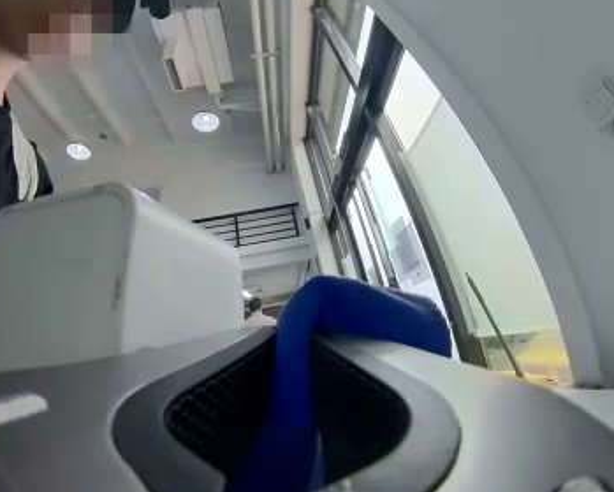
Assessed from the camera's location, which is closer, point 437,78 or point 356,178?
point 437,78

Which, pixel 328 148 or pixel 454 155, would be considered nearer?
pixel 454 155

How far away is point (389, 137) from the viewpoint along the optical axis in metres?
1.793

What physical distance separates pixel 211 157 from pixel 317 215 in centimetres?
305.1

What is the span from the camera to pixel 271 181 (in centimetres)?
592.0

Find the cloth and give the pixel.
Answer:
(294, 429)

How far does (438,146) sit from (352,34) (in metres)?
1.711

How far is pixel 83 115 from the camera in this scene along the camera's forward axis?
12.456 ft

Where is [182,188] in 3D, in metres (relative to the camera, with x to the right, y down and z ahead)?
(-2.788, -1.215, 5.463)

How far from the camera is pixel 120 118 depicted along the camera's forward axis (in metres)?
4.212

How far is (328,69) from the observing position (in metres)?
3.144

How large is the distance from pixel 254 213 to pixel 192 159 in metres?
1.959

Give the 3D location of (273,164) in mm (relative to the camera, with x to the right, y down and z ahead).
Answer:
(-778, -1896, 5946)

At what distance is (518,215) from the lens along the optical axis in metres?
0.626

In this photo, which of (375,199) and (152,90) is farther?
(152,90)

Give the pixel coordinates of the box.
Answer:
[88, 271]

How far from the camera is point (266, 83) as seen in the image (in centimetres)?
392.3

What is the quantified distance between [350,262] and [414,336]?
11.692 ft

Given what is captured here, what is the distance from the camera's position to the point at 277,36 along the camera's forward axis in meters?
3.082
